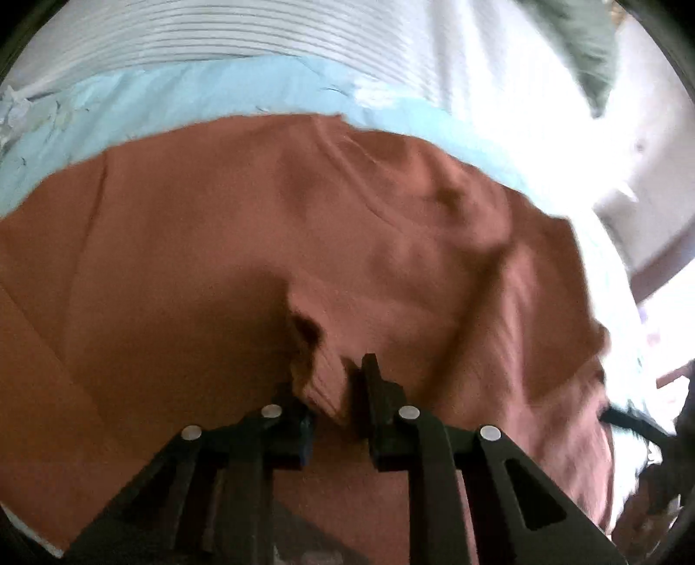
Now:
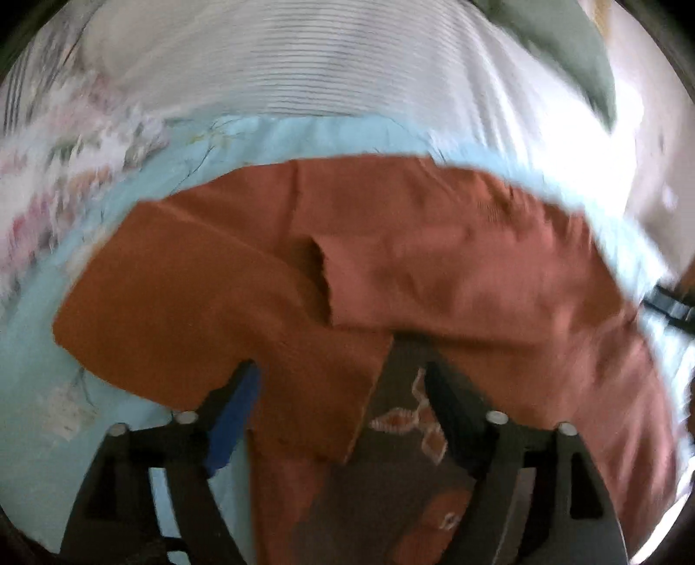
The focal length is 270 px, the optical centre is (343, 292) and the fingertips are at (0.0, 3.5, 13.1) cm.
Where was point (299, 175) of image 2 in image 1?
[108, 178]
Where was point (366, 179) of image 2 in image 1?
[216, 165]
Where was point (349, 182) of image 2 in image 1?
[186, 176]
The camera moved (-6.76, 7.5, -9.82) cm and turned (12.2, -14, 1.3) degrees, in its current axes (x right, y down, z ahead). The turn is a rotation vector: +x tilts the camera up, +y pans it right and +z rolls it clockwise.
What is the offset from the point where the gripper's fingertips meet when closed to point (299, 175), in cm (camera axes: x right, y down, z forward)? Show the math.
Match in image 1: (108, 178)
Lens distortion: too large to triangulate
Depth: about 25.1 cm
Right of the camera: about -4.3 cm
Down from the camera: about -11.8 cm
Offset = (right, down, depth) - fingertips = (-4.3, -11.8, 25.1) - (0.0, 3.5, 13.1) = (-4.3, -15.3, 12.0) cm
Would the fingertips close on that exact spot? no
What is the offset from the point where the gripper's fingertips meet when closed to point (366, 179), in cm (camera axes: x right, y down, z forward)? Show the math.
Match in image 1: (216, 165)
Lens distortion: too large to triangulate
Depth: about 26.4 cm
Right of the camera: about 2.4 cm
Down from the camera: about -11.8 cm
Offset = (right, down, depth) - fingertips = (2.4, -11.8, 26.4) - (0.0, 3.5, 13.1) = (2.4, -15.3, 13.3) cm
Would the fingertips close on that exact spot? no
